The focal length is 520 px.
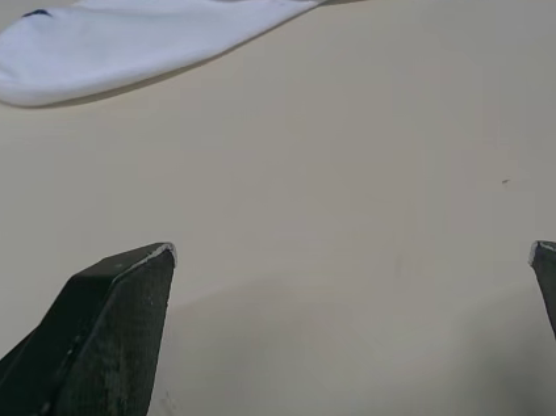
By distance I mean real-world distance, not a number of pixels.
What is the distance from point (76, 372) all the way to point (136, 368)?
2.0 cm

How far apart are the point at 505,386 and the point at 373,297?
0.117 feet

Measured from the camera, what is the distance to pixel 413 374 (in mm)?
113

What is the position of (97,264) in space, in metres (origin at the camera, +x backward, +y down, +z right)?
(-0.086, 0.009, -0.029)

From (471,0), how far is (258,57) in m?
0.109

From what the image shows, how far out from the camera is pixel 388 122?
0.178 m

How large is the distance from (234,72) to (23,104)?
0.256ft

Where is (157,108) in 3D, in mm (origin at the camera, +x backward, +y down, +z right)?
(-192, -36, -44)

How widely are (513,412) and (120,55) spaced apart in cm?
18.1

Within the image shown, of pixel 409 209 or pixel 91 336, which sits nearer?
pixel 91 336

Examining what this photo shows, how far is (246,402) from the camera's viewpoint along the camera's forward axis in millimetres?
112

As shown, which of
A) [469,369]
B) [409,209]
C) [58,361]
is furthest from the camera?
[409,209]

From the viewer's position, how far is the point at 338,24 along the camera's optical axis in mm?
231

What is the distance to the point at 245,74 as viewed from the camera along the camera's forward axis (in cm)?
20.5

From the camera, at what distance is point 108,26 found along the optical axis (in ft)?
0.718

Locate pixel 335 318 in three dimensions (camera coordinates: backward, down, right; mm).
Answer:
(-125, 26, 14)

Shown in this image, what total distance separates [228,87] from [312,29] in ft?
0.180

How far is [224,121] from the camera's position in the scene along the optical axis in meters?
0.184

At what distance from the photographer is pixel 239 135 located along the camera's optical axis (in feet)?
0.584

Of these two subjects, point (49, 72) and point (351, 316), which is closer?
point (351, 316)

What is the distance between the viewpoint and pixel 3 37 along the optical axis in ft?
0.684

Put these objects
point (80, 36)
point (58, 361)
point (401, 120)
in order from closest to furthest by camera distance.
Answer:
point (58, 361) → point (401, 120) → point (80, 36)
